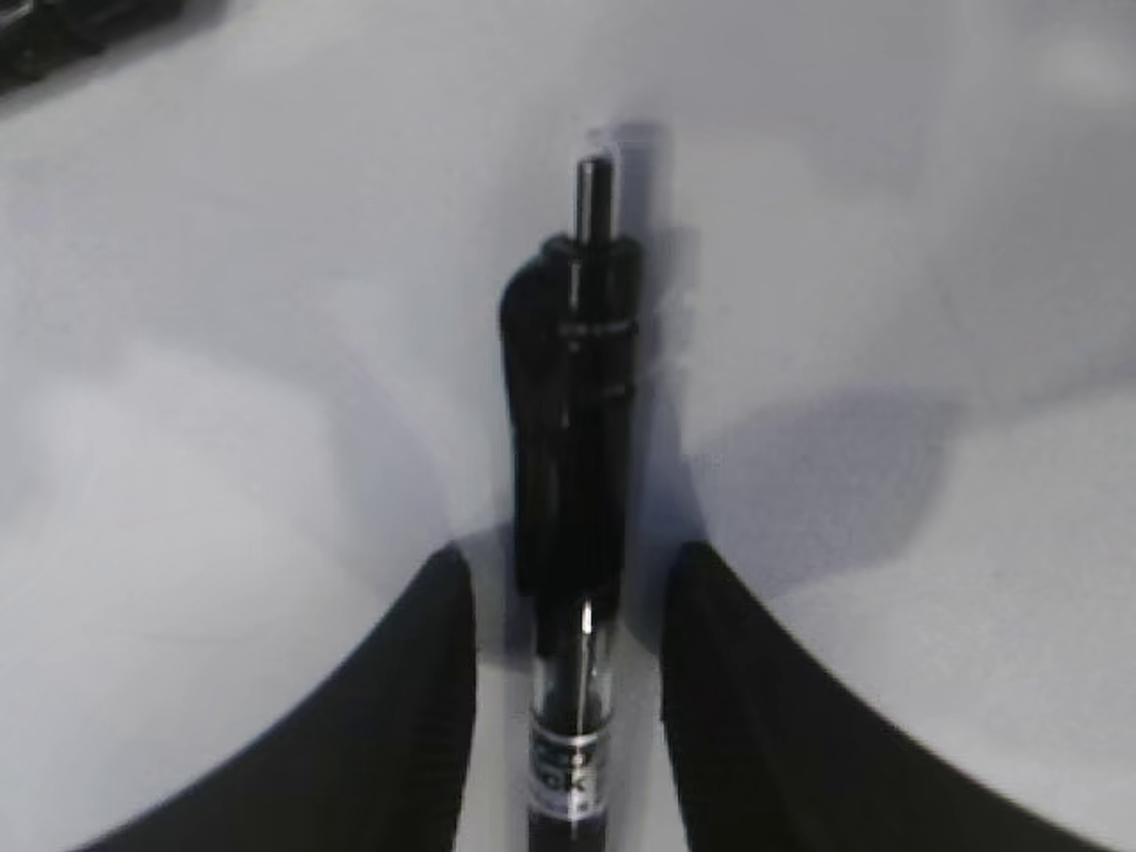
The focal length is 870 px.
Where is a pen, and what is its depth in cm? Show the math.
Location: (577, 442)
Edge pixels: (515, 499), (625, 505)
Size in the image = √((625 − 515)² + (505 − 499)²) = 110 px
Physical size ≈ 1.3 cm
Depth = focal length × physical size / size in the image = 870 × 1.3 / 110 = 10.3 cm
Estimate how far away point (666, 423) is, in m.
0.108
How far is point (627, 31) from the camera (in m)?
0.090
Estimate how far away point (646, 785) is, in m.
0.133
